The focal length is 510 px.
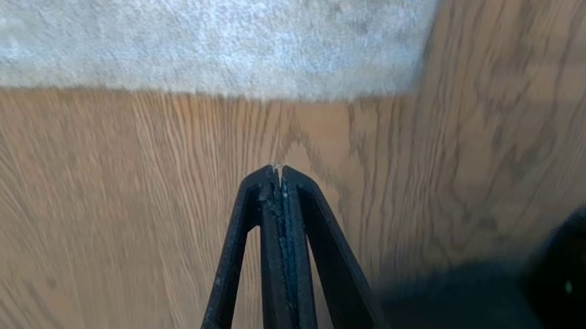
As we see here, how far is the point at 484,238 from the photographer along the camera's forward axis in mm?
575

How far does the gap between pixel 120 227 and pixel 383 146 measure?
29.2 centimetres

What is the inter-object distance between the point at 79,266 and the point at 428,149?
41.8 centimetres

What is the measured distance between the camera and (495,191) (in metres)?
0.531

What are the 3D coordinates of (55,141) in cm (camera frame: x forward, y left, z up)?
(46.1, 22.5, 2.2)

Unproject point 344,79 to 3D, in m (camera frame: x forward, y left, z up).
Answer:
(0.407, -0.038, 0.064)

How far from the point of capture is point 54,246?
0.562 meters

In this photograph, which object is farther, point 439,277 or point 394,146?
point 439,277

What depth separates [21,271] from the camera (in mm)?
591

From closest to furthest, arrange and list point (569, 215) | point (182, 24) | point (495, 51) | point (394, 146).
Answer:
point (182, 24) < point (495, 51) < point (394, 146) < point (569, 215)

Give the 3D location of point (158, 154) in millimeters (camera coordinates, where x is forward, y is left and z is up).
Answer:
(477, 129, 9)

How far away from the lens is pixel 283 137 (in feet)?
1.558

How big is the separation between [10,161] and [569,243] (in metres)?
0.559

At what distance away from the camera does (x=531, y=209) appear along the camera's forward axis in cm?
55.0

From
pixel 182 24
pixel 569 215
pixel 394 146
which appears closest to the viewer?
pixel 182 24

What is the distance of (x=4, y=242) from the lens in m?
0.556

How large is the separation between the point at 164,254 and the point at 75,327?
223 millimetres

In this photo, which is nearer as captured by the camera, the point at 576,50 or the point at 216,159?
the point at 576,50

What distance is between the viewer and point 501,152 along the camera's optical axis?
0.498 meters

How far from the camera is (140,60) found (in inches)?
15.63

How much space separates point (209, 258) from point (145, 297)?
0.122m

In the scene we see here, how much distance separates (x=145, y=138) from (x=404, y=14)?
243mm

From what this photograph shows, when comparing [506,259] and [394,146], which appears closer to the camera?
[394,146]
